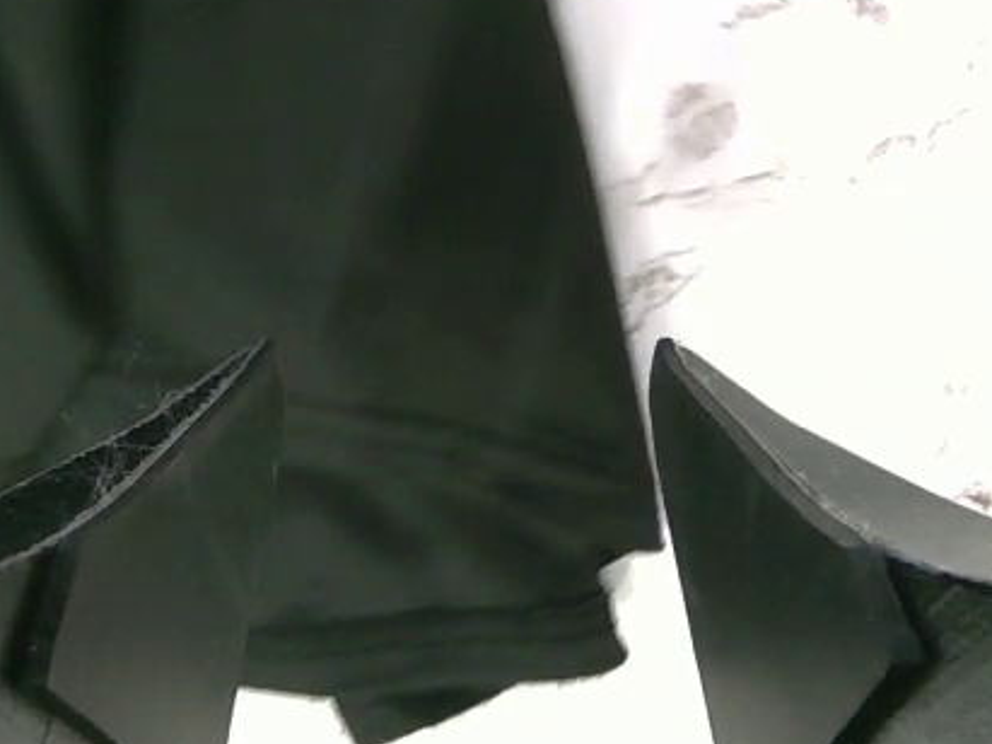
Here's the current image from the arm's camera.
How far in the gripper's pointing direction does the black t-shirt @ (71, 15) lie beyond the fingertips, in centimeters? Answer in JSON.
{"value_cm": 5.0}

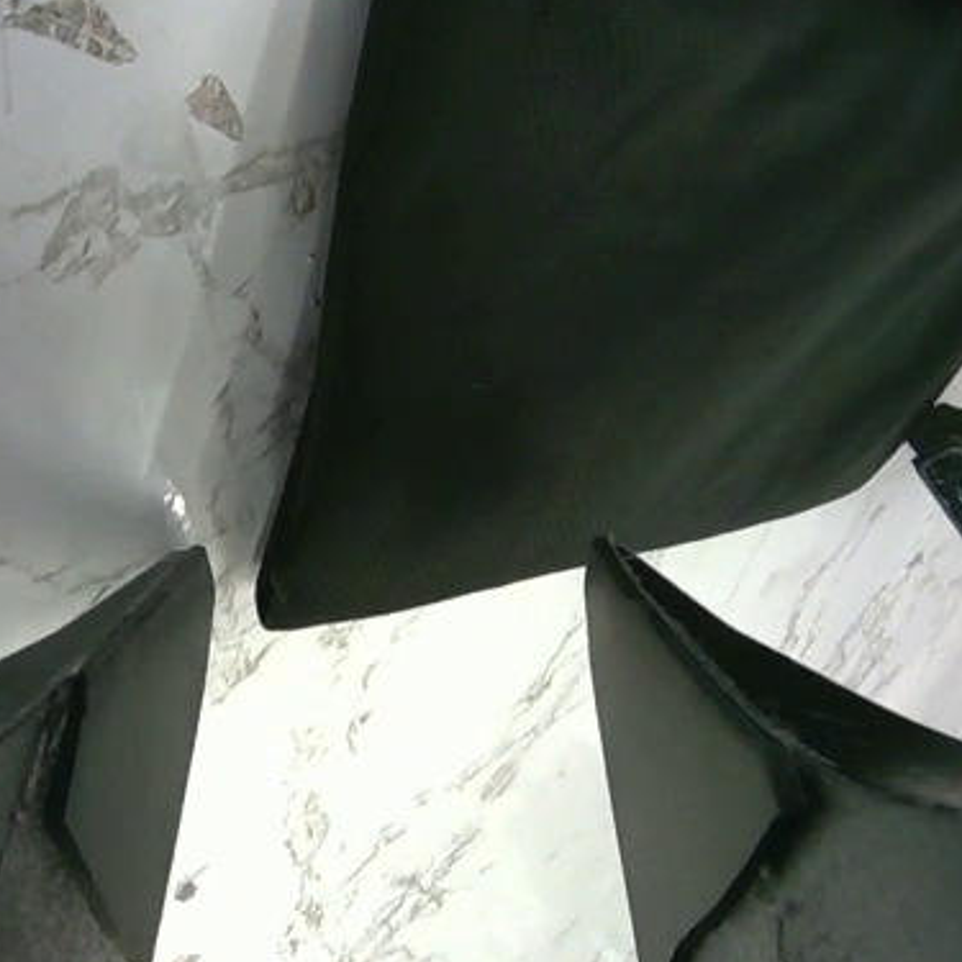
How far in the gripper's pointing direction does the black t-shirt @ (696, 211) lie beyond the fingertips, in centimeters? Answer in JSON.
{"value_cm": 6.7}

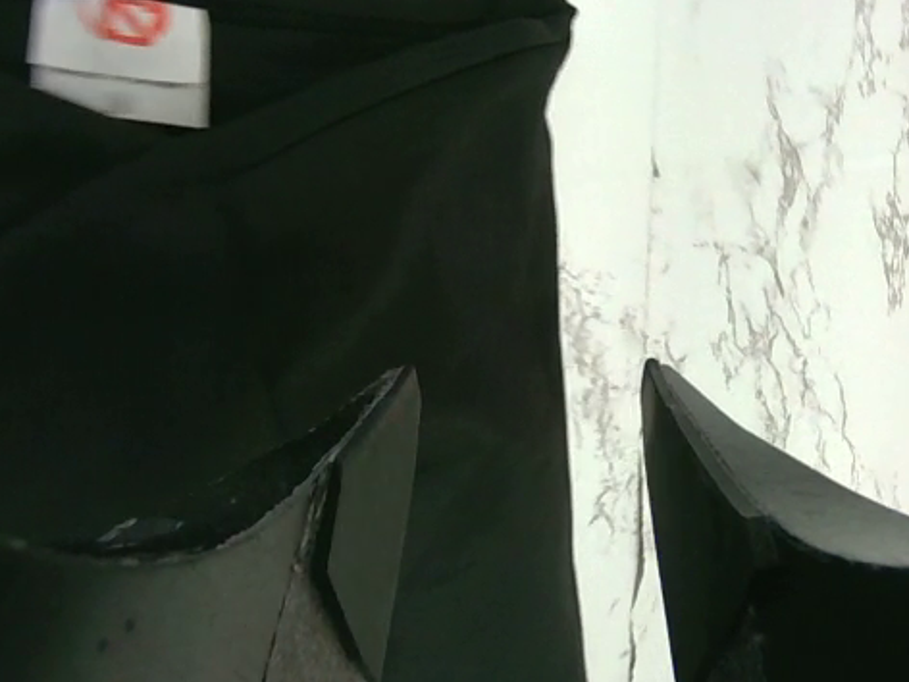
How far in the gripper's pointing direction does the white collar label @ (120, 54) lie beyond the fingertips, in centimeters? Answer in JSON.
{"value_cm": 5.6}

